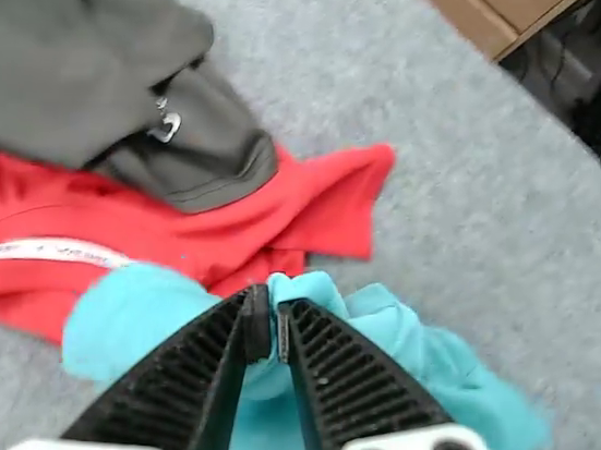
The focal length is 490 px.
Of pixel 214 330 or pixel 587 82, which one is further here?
pixel 587 82

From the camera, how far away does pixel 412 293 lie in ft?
1.160

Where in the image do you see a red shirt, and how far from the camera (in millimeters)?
(228, 225), 306 millimeters

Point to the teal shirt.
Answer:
(392, 343)

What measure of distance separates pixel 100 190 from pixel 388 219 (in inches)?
7.76

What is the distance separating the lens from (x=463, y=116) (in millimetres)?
397

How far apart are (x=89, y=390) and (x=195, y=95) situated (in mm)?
192

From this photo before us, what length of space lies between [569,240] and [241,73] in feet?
0.935

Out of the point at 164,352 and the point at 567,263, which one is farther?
the point at 567,263

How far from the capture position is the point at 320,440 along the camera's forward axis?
0.275ft

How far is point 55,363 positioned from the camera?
0.947 feet

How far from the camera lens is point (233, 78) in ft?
1.167

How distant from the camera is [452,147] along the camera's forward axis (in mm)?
388

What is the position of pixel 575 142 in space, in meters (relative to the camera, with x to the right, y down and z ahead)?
(0.229, -0.069, 0.420)

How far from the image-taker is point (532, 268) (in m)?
0.382

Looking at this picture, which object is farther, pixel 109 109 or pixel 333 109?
pixel 333 109

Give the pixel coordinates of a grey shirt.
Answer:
(85,61)

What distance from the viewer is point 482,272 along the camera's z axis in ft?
1.215

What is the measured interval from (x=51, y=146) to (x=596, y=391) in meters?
0.404

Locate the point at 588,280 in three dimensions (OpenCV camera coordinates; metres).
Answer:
(0.224, 0.043, 0.393)
